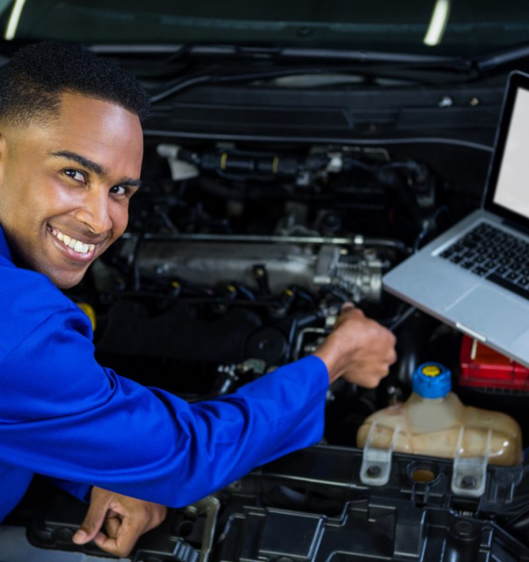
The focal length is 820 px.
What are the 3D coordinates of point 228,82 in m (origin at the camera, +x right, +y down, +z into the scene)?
(-0.08, -0.46, 1.91)

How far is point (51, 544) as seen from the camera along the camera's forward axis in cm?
152

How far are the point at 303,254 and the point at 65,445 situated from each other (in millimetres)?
826

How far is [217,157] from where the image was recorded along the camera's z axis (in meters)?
1.98

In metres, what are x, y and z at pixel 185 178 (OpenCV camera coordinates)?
(-0.21, -0.27, 2.14)

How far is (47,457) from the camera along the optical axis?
129 cm

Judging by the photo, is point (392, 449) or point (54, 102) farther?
point (392, 449)

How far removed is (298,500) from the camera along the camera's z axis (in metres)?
1.54

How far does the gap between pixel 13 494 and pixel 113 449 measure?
374 millimetres

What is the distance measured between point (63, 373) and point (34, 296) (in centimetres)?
13

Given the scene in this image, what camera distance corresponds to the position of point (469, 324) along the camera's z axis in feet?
5.41

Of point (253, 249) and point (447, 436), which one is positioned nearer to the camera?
point (447, 436)

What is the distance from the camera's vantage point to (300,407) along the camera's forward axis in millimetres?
1486

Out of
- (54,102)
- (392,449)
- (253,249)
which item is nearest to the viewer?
(54,102)

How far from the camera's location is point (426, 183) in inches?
77.5

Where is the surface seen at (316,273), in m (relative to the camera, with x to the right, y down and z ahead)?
(0.12, -0.02, 1.86)

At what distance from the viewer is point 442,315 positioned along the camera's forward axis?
1679 mm

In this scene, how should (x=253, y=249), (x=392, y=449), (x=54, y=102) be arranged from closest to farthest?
(x=54, y=102)
(x=392, y=449)
(x=253, y=249)

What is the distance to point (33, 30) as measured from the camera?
206 cm

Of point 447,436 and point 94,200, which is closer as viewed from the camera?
point 94,200

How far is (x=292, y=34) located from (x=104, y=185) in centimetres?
84

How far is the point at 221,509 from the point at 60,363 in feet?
1.56

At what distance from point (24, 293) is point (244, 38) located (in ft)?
3.27
